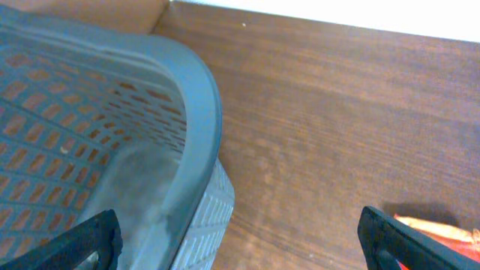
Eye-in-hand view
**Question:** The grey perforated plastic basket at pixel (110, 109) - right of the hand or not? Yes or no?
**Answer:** no

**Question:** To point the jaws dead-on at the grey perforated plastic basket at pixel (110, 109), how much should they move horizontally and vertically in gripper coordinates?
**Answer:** You'd move 6.7 inches to the left and 1.4 inches down.

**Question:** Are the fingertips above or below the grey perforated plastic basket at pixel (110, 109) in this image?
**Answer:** In the image, the fingertips are below the grey perforated plastic basket at pixel (110, 109).

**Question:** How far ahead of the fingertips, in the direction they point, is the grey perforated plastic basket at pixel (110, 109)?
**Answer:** Around 8.9 inches to go.

